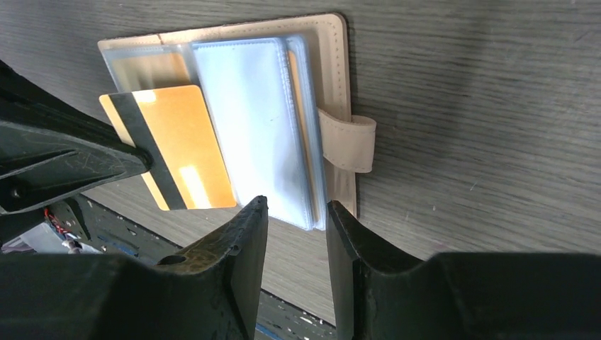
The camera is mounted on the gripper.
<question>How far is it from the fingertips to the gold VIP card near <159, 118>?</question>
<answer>3.5 in, roughly.</answer>
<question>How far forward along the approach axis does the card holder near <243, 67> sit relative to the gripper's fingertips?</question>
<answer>Something like 1.5 in.</answer>
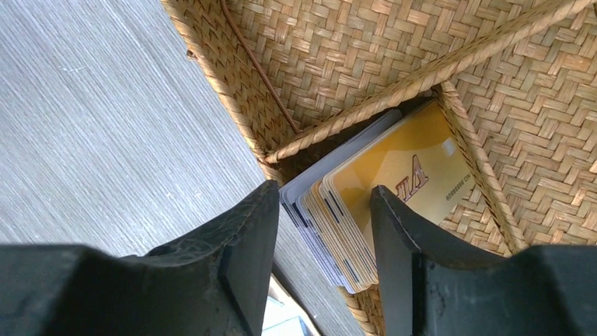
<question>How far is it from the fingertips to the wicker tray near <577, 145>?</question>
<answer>5.7 in, roughly.</answer>
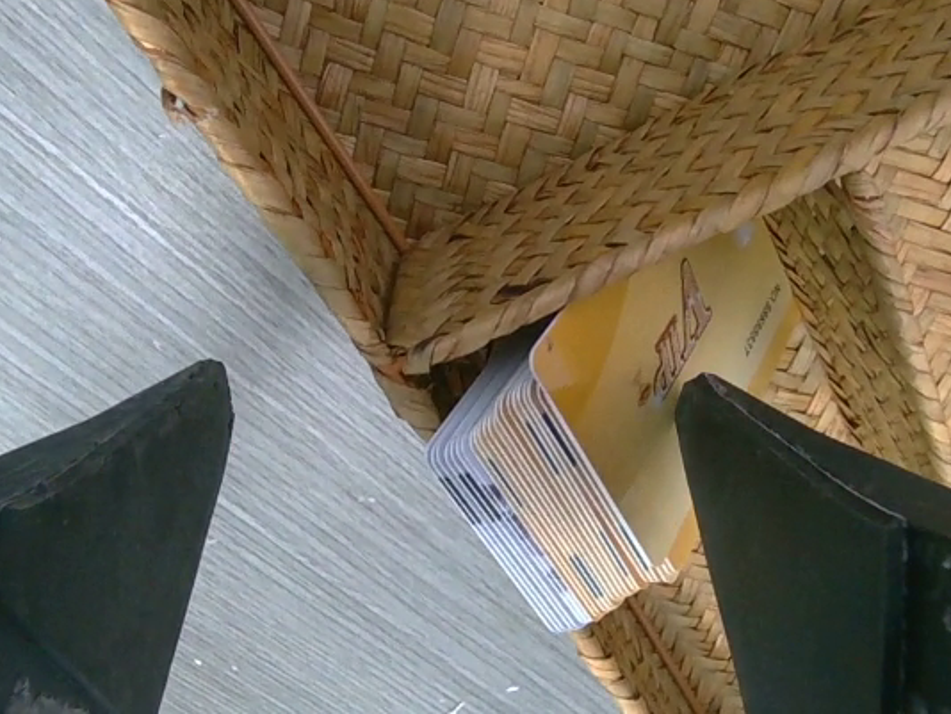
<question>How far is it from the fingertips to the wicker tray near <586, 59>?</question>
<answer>3.1 in, roughly.</answer>
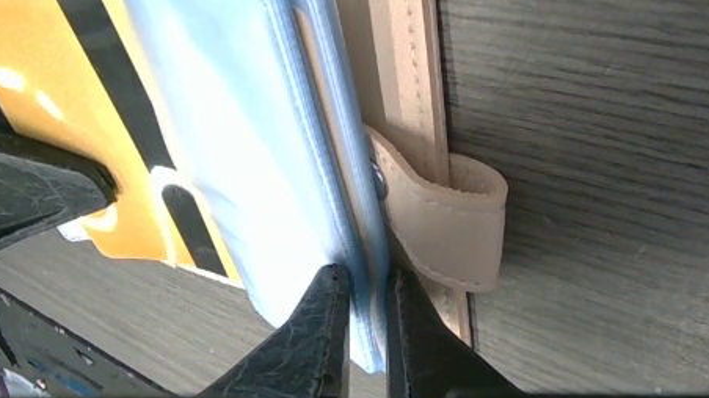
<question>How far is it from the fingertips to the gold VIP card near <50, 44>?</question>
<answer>3.6 in, roughly.</answer>
